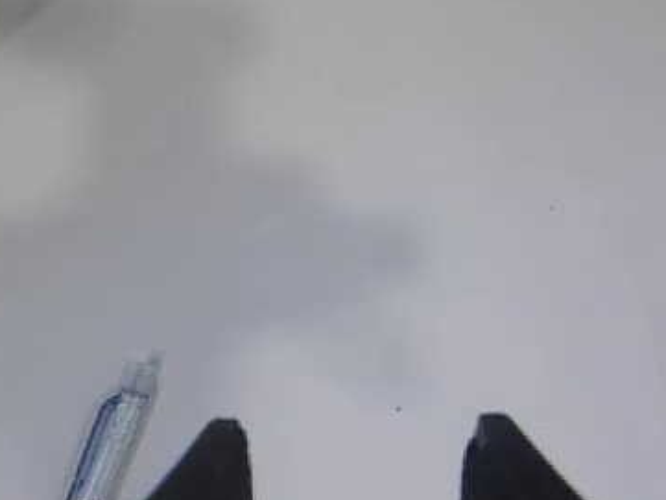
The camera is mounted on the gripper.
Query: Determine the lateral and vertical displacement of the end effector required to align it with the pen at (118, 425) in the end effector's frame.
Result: 8.6 cm to the left / 12.9 cm down
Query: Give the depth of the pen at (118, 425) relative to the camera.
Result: 34.6 cm
